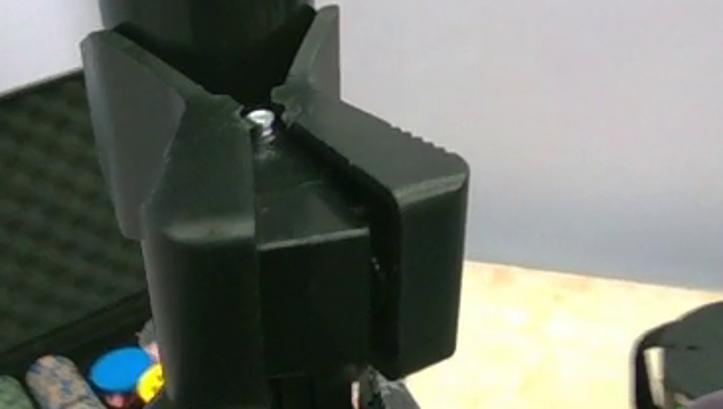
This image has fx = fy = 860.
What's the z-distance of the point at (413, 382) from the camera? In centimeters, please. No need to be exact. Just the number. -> 66
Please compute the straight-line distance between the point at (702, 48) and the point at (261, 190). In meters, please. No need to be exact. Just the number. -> 0.66
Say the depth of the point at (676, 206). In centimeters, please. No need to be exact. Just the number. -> 76
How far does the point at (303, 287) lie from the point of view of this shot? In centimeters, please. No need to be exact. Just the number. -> 10
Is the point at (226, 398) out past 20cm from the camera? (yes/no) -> no
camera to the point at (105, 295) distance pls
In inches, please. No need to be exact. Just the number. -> 29
